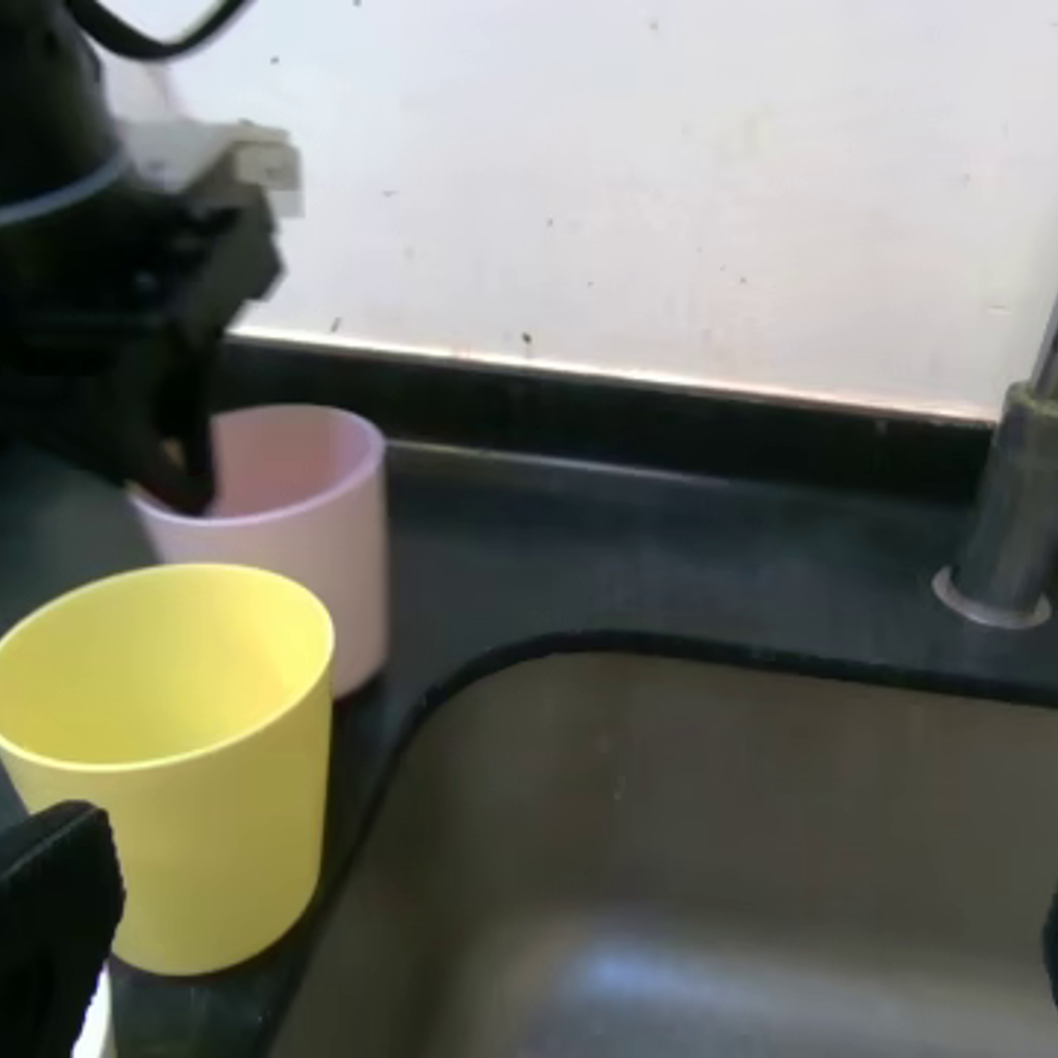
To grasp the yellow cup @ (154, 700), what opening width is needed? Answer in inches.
2.6 inches.
